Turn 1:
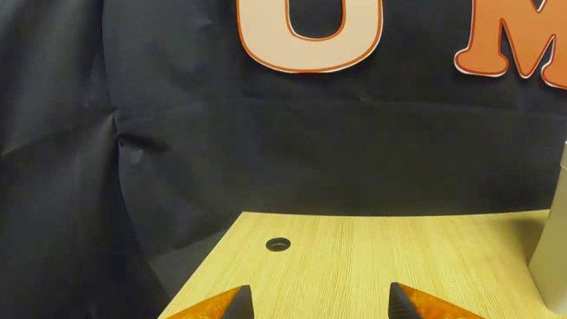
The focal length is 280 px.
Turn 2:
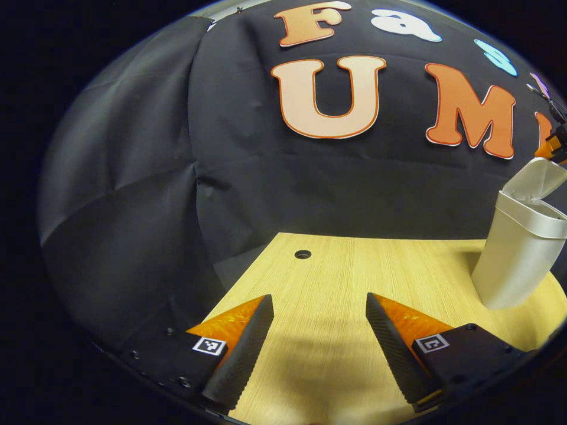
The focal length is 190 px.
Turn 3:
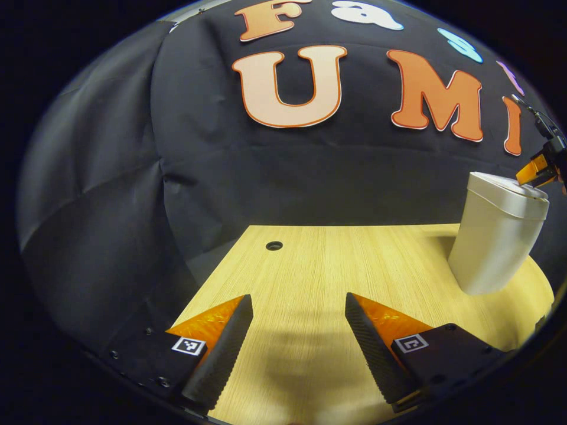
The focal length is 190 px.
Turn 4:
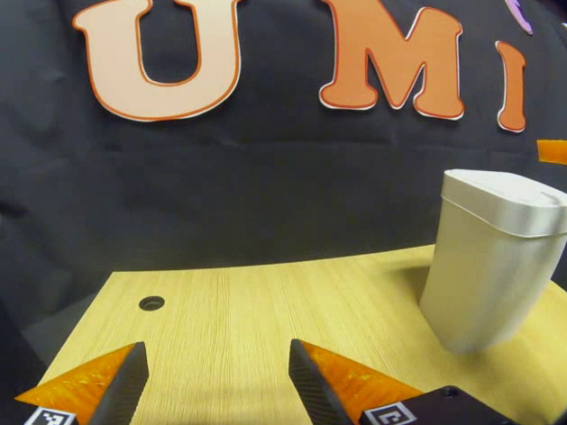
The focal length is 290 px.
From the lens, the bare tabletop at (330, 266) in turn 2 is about 52.7 cm away.
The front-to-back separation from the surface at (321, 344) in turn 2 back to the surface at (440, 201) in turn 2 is 17.7 cm.
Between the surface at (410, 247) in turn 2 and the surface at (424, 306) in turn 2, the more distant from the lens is the surface at (410, 247) in turn 2.
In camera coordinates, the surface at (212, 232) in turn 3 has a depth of 69.5 cm.
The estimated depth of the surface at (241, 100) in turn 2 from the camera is 52.0 cm.
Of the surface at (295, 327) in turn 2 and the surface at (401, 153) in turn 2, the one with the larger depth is the surface at (401, 153) in turn 2.
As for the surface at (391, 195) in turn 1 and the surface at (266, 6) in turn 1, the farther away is the surface at (391, 195) in turn 1.
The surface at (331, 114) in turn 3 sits 46.5 cm from the camera.
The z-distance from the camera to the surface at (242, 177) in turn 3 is 63.7 cm.
